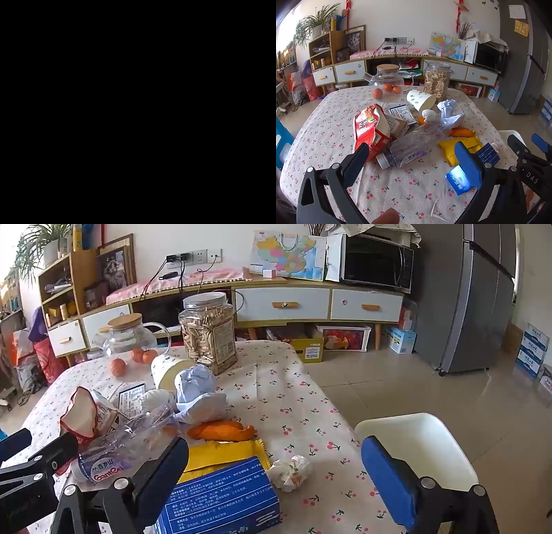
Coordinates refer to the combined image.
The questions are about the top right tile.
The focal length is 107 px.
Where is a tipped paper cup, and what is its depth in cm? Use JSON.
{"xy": [419, 99], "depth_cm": 33.9}
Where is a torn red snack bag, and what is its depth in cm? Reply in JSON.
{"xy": [368, 131], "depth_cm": 19.2}
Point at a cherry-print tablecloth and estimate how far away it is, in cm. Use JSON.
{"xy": [327, 131], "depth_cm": 26.3}
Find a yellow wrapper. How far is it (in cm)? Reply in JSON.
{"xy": [450, 149], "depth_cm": 23.3}
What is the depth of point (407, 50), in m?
0.874
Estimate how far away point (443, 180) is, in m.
0.182
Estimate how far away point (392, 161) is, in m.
0.187
